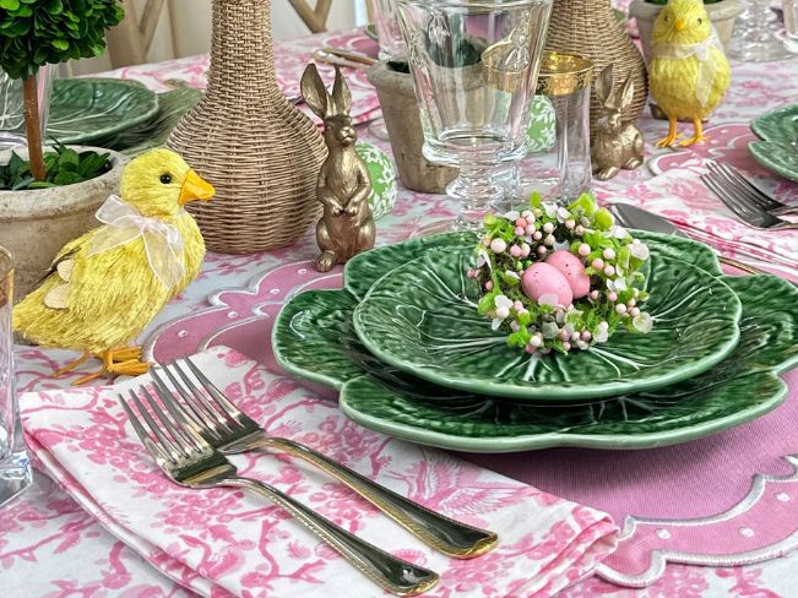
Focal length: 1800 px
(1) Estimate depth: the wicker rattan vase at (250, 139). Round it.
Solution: 109 cm.
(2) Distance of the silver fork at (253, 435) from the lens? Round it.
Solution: 83 cm.
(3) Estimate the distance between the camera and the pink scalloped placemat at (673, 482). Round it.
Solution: 80 cm.
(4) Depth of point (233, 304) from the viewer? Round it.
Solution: 102 cm.
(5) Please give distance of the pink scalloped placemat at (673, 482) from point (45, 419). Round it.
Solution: 29 cm.
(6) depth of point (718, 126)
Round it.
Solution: 134 cm.
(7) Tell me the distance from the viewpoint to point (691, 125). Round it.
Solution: 136 cm.
